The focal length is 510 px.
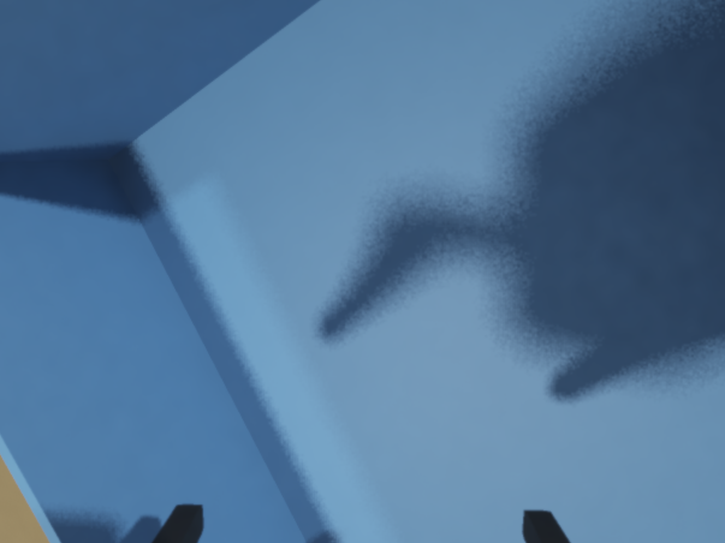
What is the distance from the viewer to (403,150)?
0.453 feet

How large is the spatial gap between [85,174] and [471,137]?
118mm

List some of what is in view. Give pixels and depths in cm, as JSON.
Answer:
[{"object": "bin", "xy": [373, 275], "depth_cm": 14.9}]

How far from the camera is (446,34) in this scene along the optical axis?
129mm

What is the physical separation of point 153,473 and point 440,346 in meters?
0.087

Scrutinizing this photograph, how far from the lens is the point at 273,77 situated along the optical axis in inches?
5.74

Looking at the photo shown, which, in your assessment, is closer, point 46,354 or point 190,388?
point 46,354

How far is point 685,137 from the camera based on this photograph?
0.117 metres

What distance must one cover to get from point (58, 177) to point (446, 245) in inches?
4.53

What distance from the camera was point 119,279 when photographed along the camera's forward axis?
0.155 meters

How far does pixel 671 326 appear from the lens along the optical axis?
0.413 feet

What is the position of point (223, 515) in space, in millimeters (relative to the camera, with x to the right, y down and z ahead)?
(-42, 74, 153)

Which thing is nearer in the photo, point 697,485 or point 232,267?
point 697,485

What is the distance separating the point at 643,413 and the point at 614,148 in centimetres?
6.7

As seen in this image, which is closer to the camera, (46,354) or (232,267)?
(46,354)

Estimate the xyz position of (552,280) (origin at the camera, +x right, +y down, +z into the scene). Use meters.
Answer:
(0.049, 0.002, 0.133)

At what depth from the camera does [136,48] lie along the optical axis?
0.117 m

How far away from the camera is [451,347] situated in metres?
0.145
